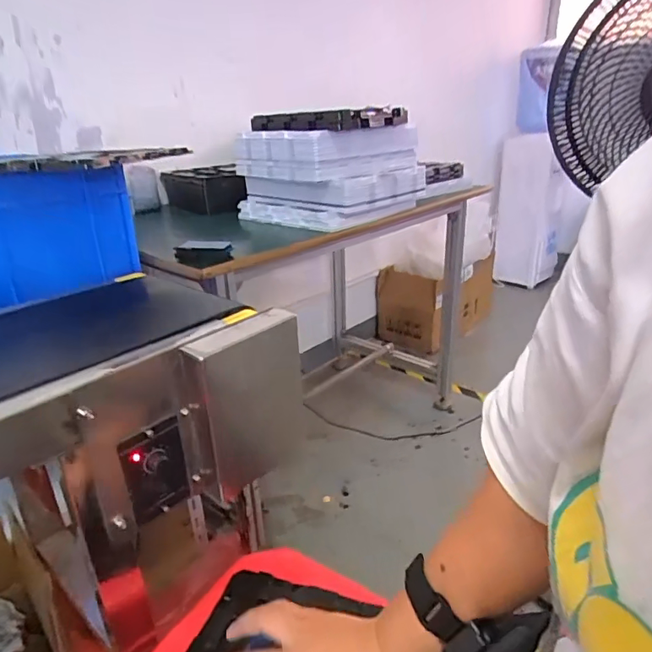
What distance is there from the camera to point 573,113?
2.465 feet

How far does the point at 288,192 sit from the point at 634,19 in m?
0.650

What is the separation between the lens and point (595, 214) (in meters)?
0.215

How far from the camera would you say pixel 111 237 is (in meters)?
0.748

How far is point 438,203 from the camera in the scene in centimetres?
131.3

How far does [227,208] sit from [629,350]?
112.0 cm

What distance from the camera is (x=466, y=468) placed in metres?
1.452

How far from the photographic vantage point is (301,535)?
1.264 metres

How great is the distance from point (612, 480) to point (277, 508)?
1206 mm

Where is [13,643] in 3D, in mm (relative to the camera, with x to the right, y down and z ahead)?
(-448, 454, 709)

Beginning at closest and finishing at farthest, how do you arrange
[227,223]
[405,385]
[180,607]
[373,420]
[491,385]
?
[180,607], [227,223], [373,420], [405,385], [491,385]

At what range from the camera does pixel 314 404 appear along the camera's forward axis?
5.208 feet

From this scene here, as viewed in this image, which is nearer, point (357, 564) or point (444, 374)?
point (357, 564)

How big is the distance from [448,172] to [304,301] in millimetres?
723

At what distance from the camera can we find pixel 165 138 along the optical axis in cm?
146.8

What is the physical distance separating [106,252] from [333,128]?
474 mm

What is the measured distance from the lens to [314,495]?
1358 mm

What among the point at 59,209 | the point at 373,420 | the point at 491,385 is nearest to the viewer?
the point at 59,209

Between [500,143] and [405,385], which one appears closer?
[405,385]

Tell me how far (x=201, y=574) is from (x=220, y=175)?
35.57 inches

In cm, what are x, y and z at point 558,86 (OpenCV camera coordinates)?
(36.1, -37.1, 76.8)

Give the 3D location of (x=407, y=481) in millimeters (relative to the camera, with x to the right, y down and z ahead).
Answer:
(237, 453, 1440)

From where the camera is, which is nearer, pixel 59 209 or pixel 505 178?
pixel 59 209
